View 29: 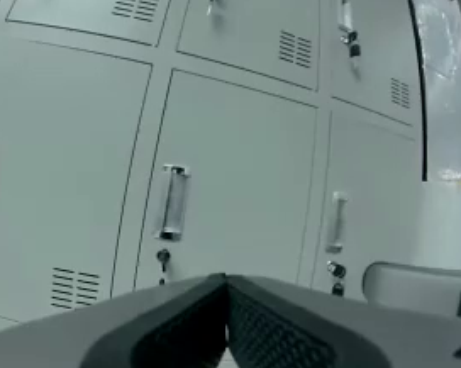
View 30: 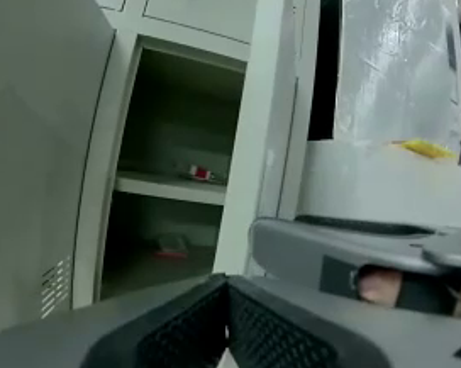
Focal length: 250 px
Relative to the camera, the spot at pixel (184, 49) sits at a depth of thirty-five centimetres.
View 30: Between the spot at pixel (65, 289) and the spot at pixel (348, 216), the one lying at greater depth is the spot at pixel (348, 216).
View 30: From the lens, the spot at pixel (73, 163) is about twenty-nine centimetres away.
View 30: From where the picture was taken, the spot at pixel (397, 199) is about forty-three centimetres away.
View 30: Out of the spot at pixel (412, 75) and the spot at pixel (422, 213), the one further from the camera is the spot at pixel (412, 75).
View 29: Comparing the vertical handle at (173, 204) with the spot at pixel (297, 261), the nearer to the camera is the vertical handle at (173, 204).
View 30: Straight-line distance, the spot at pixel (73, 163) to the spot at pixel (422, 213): sixty-two centimetres.
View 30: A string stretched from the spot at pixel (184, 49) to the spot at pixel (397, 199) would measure forty-five centimetres.
